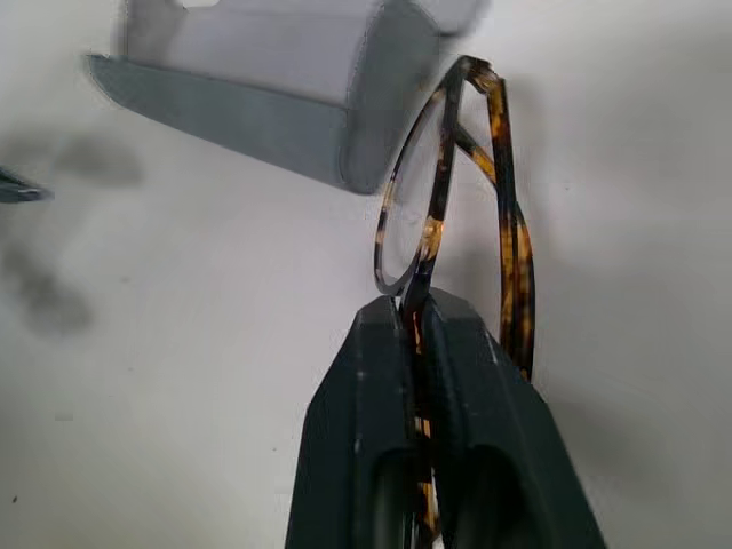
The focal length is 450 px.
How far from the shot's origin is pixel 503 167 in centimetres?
11.1

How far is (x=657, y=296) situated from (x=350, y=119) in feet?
0.295

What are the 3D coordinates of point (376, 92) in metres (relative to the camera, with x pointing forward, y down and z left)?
(0.134, -0.054, -0.005)

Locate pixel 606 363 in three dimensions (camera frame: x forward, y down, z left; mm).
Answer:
(104, 20, -57)

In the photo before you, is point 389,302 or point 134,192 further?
point 134,192

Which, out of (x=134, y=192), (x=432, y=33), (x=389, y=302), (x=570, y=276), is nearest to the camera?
(x=389, y=302)

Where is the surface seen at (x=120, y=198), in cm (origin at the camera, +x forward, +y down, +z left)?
(21.3, -3.6, 11.4)

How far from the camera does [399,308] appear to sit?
9.5cm

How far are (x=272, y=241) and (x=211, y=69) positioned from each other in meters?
0.103

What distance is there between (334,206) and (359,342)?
0.290ft

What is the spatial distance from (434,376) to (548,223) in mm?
68

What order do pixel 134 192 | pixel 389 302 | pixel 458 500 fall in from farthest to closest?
pixel 134 192 > pixel 389 302 > pixel 458 500

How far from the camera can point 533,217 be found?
12.1 centimetres

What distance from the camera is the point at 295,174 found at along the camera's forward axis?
0.552ft

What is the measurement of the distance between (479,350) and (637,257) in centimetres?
6.4

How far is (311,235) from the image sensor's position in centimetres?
15.6

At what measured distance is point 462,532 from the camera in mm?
61

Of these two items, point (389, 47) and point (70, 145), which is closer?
point (389, 47)

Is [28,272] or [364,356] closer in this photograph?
[364,356]

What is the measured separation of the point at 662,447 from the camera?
0.313 feet

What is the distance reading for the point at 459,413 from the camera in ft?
0.200

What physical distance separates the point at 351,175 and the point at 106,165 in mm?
155

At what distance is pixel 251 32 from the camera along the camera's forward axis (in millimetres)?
202
